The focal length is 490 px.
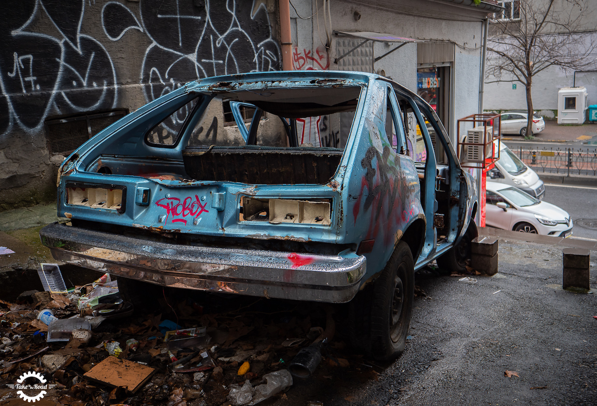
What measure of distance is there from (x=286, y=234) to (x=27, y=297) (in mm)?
2765

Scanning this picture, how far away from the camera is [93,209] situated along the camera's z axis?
3.13 m

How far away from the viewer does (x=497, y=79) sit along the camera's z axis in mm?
32625

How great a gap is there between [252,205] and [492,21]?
29.3 meters

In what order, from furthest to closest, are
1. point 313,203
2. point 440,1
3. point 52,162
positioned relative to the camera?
point 440,1 → point 52,162 → point 313,203

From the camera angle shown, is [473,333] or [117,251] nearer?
[117,251]

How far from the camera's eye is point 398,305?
3.51 m

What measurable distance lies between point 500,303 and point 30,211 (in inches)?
197

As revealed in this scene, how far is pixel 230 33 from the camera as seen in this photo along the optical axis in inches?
295

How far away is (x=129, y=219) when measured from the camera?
299 cm

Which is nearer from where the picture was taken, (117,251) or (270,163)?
(117,251)

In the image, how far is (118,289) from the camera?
433 centimetres

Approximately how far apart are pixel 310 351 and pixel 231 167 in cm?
158

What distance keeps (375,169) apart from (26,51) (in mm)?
4298

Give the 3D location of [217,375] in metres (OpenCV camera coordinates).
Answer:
(-0.50, 1.06, 2.97)

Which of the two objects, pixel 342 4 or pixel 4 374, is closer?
pixel 4 374

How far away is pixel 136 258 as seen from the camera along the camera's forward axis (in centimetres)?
276

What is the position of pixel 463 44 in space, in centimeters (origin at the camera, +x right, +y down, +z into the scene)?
(476, -458, 1402)

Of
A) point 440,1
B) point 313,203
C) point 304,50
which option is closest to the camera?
point 313,203

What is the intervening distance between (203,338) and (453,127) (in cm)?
1204

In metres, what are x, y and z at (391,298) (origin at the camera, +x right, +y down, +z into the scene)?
(0.60, 0.62, 3.16)

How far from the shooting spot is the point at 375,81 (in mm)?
3246

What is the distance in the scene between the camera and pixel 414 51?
11.8 meters
